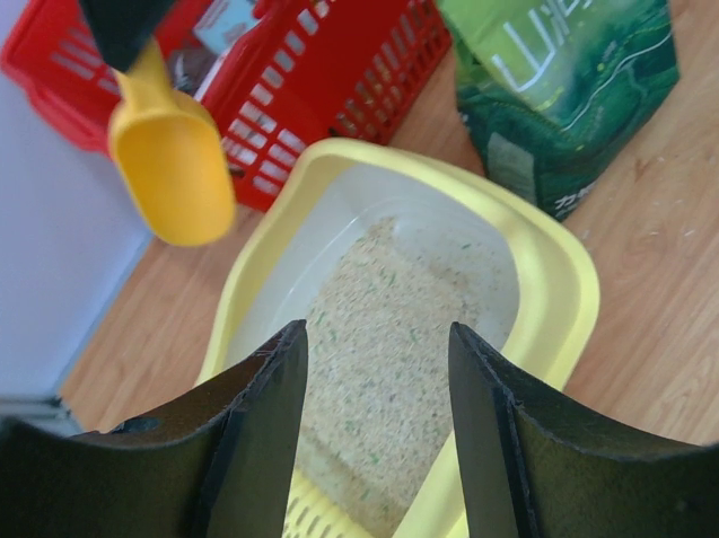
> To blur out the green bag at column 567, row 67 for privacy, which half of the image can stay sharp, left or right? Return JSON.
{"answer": "left"}
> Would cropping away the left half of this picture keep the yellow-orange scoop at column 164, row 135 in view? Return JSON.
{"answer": "no"}
